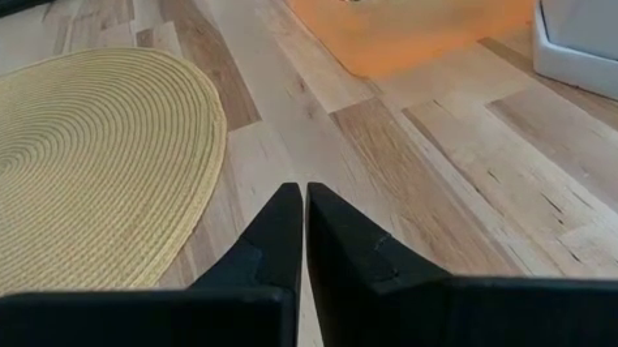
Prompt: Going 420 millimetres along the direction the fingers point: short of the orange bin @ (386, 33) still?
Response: Nope.

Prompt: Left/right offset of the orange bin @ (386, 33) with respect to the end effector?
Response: 7.7 centimetres right to line up with the orange bin @ (386, 33).

